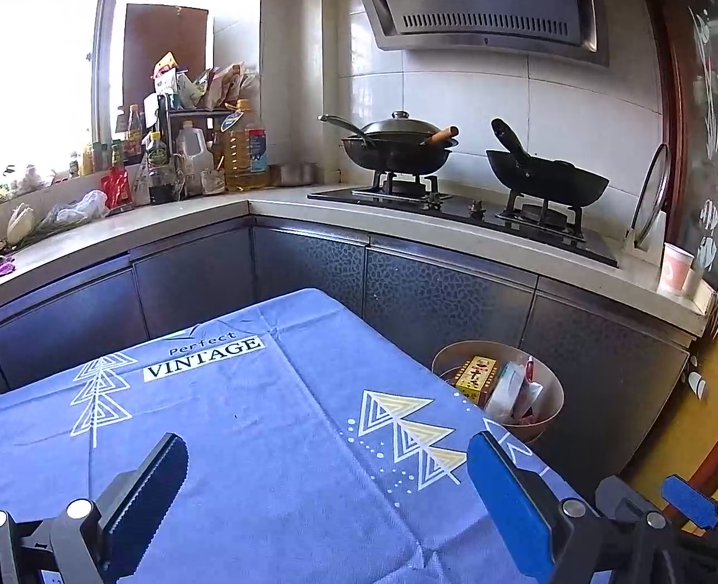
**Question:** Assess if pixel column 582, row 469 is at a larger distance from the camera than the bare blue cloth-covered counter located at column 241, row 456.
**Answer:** Yes

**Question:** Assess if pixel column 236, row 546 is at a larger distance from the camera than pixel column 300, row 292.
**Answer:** No

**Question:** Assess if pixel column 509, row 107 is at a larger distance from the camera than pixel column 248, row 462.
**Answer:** Yes

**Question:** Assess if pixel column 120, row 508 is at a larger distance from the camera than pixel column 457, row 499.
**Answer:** No

